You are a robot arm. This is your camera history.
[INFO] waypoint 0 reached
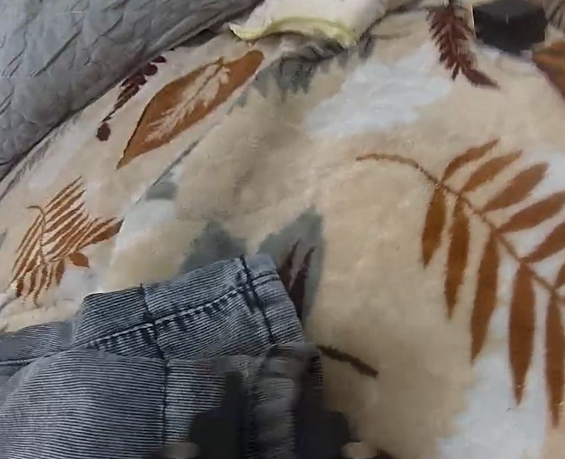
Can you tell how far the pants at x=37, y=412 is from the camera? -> 11.7 cm
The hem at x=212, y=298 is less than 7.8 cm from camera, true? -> No
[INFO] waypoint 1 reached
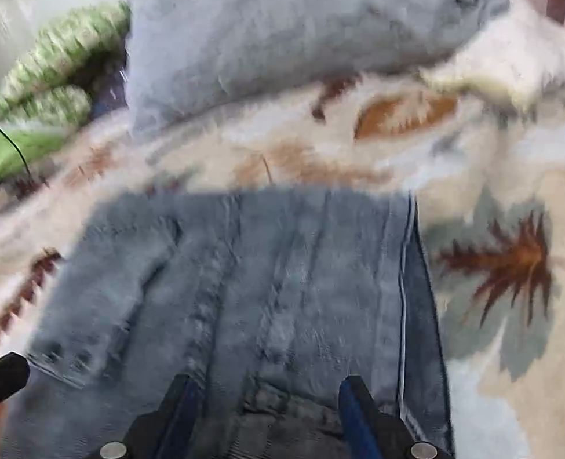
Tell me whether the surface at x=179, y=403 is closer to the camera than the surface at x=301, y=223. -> Yes
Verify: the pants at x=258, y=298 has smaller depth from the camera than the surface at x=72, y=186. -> Yes
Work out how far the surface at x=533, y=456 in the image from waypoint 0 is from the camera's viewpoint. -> 8.9 cm
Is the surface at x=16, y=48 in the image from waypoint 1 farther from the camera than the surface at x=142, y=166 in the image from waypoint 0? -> Yes
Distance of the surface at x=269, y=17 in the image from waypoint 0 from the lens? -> 33.2 cm
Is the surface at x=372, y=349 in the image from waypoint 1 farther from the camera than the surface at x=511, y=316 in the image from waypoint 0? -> Yes
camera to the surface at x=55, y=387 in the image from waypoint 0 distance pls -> 12.5 cm
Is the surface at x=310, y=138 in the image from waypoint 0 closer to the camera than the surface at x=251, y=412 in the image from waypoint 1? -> No
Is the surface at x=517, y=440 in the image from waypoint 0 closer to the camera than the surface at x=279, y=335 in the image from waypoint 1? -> Yes
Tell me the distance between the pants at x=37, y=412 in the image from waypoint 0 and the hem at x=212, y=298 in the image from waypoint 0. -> 10.0 cm
